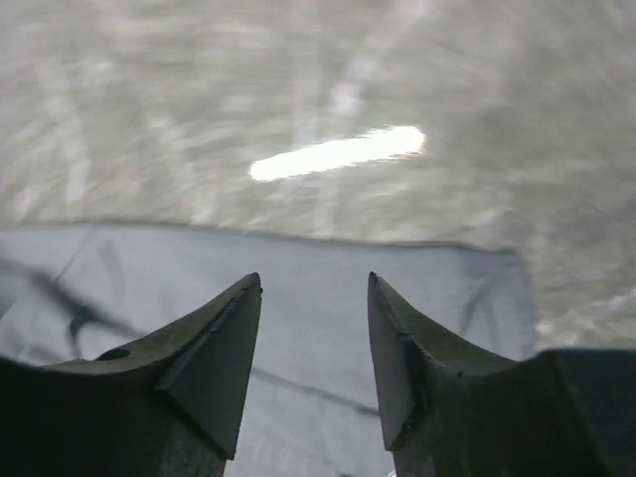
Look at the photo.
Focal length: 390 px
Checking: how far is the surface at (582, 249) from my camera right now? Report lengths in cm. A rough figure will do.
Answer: 19 centimetres
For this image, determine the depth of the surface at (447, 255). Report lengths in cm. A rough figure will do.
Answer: 22 centimetres
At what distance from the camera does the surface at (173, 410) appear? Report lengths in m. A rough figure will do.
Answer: 0.07 metres
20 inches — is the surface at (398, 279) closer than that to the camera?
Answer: Yes
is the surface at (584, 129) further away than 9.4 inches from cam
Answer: No
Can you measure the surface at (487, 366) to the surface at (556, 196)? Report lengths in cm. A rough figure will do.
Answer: 16 centimetres
